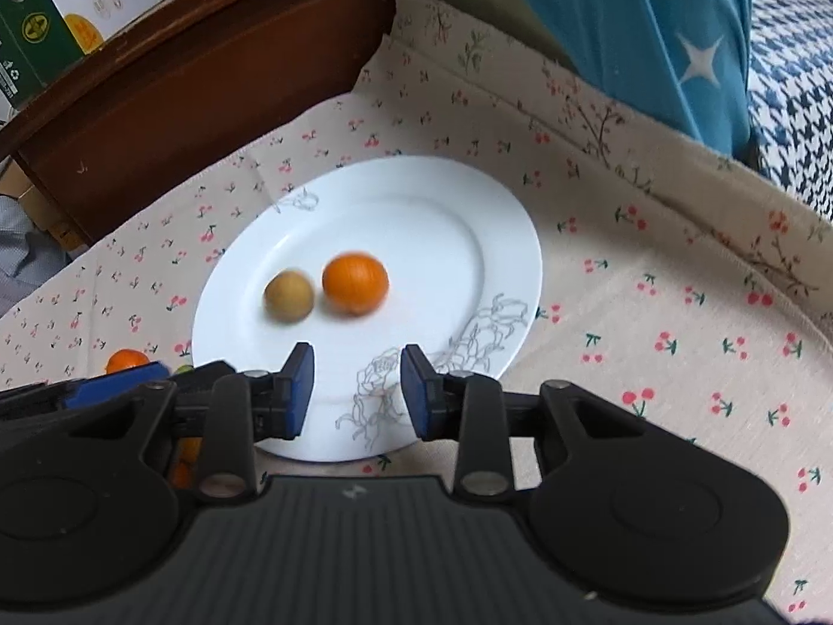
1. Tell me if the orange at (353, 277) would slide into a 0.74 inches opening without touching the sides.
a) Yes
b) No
b
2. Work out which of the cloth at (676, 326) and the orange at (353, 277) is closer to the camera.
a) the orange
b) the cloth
b
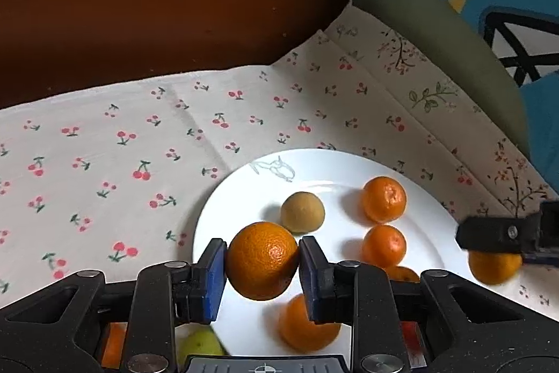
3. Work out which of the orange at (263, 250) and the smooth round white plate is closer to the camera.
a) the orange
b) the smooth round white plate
a
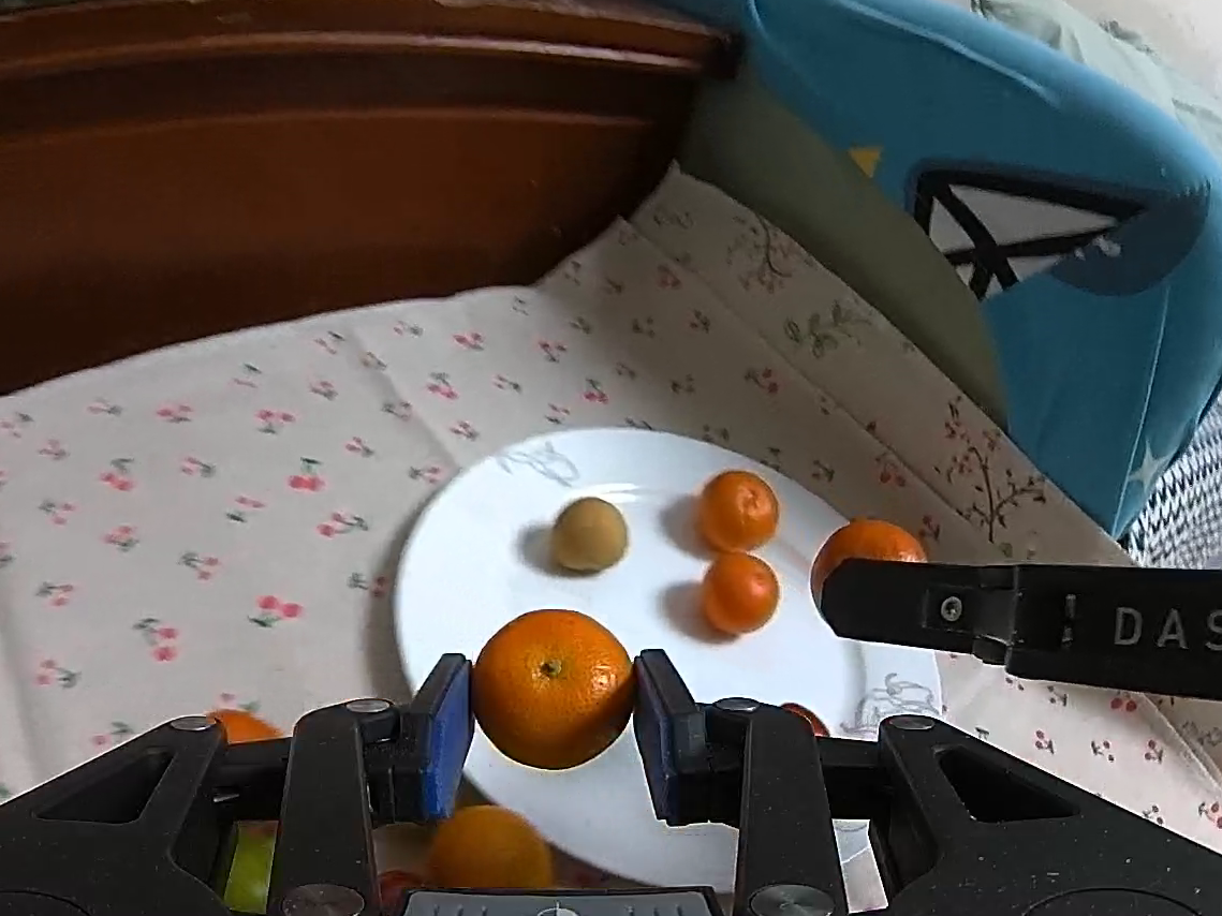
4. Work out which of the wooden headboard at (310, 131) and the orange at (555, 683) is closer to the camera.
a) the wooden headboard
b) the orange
b
